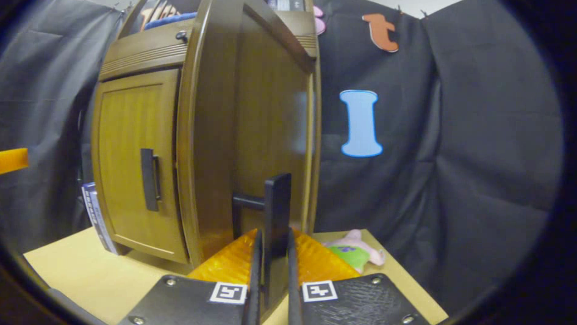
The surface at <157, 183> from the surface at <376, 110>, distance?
Best guess: 81.1 cm.
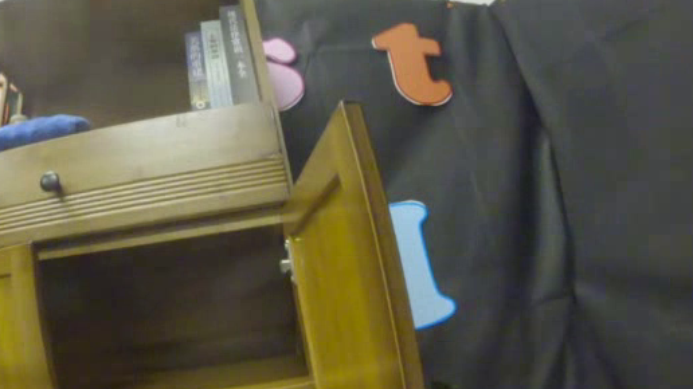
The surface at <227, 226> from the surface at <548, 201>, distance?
Best guess: 87.1 cm.
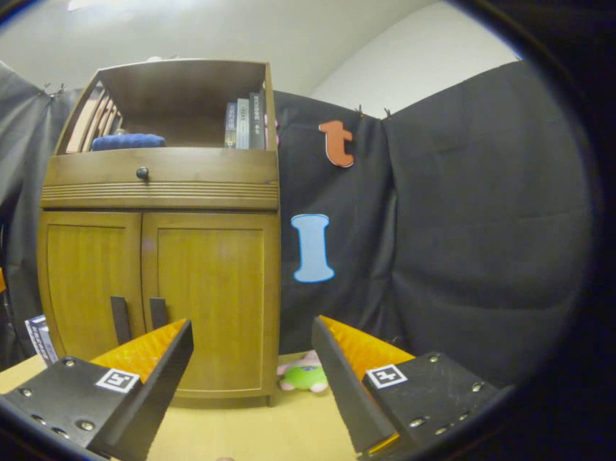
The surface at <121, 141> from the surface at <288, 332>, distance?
Best guess: 93.4 cm.
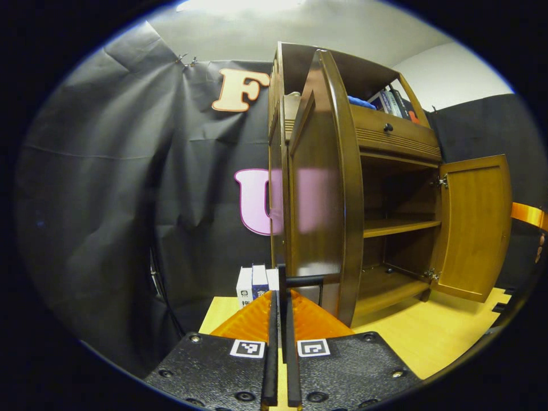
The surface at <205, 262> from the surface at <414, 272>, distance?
Best guess: 84.5 cm.
